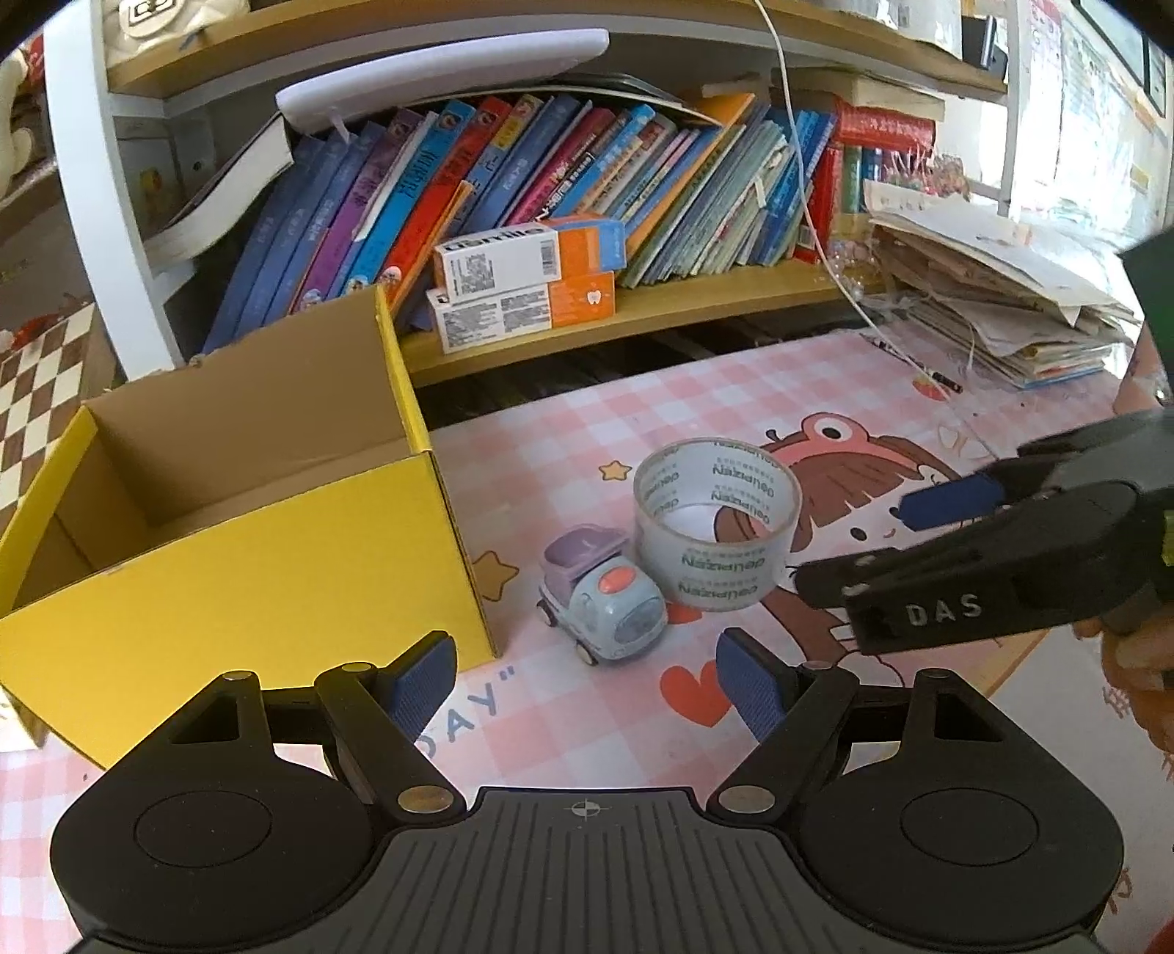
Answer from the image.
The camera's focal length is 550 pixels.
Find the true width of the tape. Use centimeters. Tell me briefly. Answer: Probably around 7.4 centimeters.
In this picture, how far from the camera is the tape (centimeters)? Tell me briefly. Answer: Roughly 30.3 centimeters from the viewpoint.
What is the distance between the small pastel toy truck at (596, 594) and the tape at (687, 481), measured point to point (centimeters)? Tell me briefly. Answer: 10.8 centimeters or so.
